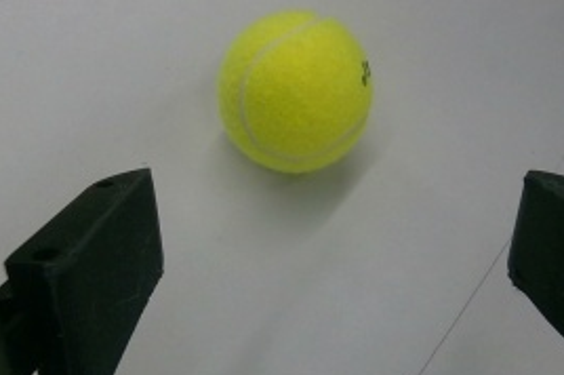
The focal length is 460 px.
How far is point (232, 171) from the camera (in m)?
0.213
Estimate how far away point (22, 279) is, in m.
0.069
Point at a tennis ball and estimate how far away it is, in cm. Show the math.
Position in the image: (293, 76)
Endpoints: (217, 91), (371, 91)
Size in the image = 371 - 217 = 154 px
Actual size: about 6.1 cm
Distance from the camera = focal length * actual size / size in the image = 460 * 6.1 / 154 = 18.2 cm
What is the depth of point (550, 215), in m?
0.090
